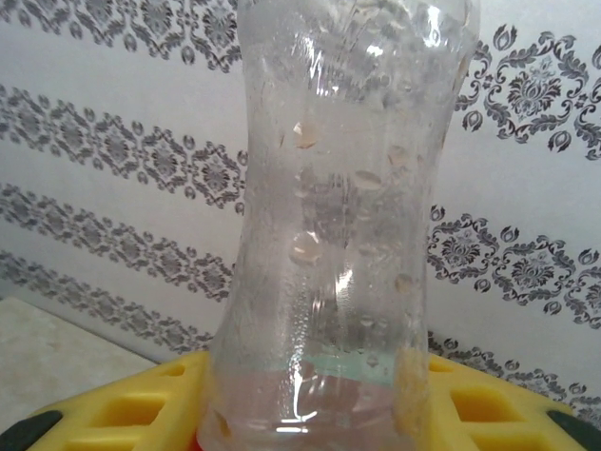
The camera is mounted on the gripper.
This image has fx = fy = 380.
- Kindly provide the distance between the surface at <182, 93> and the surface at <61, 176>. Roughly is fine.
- 22 cm.
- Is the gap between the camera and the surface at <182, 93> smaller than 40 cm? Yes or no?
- Yes.
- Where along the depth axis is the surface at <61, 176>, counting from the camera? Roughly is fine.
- 45 cm.
